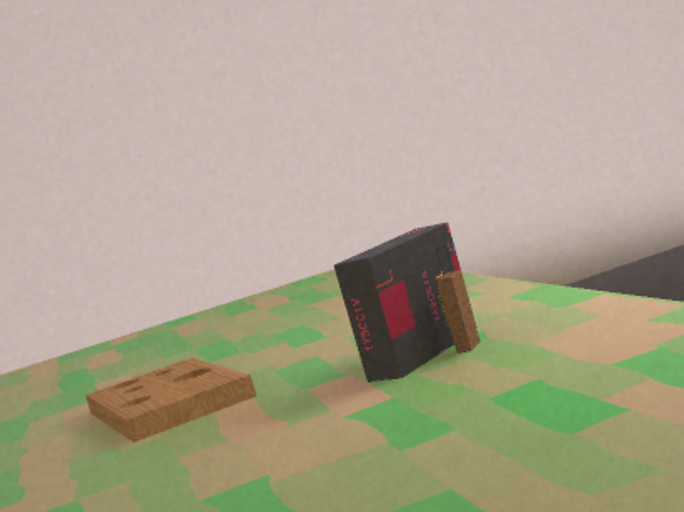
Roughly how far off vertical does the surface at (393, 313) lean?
1°
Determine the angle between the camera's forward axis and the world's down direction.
84°
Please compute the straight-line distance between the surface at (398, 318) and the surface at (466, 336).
0.063 metres
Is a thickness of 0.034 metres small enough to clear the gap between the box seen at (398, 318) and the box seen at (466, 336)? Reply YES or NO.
NO
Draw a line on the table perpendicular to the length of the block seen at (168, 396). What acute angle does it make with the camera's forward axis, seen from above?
67°
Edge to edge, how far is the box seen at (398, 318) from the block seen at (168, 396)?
0.125 metres
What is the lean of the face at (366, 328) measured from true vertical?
0°
